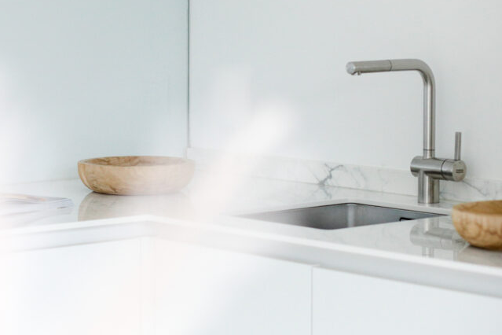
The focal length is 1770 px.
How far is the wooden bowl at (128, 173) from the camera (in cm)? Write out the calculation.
Endpoints: (78, 175), (193, 175)
True span ~ 26.7 cm
Span in the image = 193 - 78 = 115 px
Distance = focal length * true span / span in the image = 1770 * 26.7 / 115 = 410.9 cm
